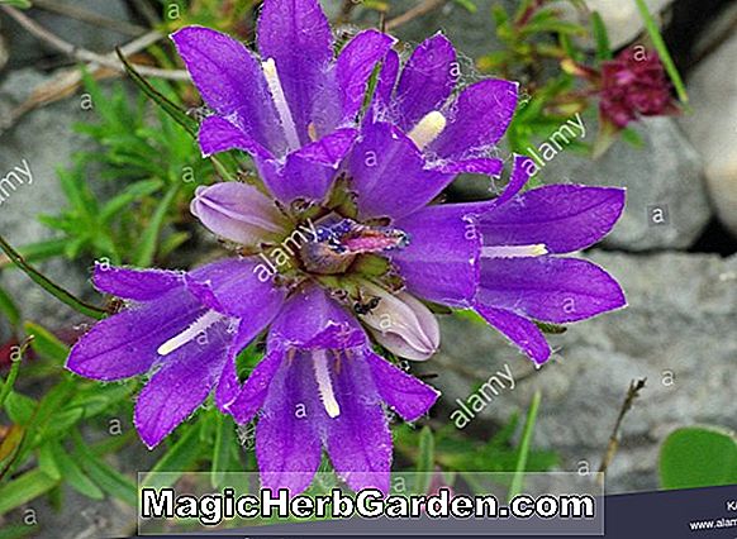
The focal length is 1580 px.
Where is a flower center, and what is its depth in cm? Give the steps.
Location: (347, 244)
Edge pixels: (300, 254), (405, 233)
Size in pixels = sqrt((405 - 300)**2 + (254 - 233)**2) = 107 px
Physical size ~ 1.7 cm
Depth = focal length * physical size / size in pixels = 1580 * 1.7 / 107 = 25.1 cm
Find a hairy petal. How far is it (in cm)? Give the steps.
Location: (548, 287)
Edge pixels: (481, 281), (623, 295)
Size in pixels = sqrt((623 - 481)**2 + (295 - 281)**2) = 143 px
Physical size ~ 2.3 cm
Depth = focal length * physical size / size in pixels = 1580 * 2.3 / 143 = 25.4 cm
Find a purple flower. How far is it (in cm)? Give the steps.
Location: (176, 338)
Edge pixels: (85, 376), (272, 287)
Size in pixels = sqrt((272 - 85)**2 + (376 - 287)**2) = 207 px
Physical size ~ 3.3 cm
Depth = focal length * physical size / size in pixels = 1580 * 3.3 / 207 = 25.2 cm
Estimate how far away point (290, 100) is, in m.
0.256
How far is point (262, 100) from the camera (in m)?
0.254
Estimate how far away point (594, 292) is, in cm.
25.8
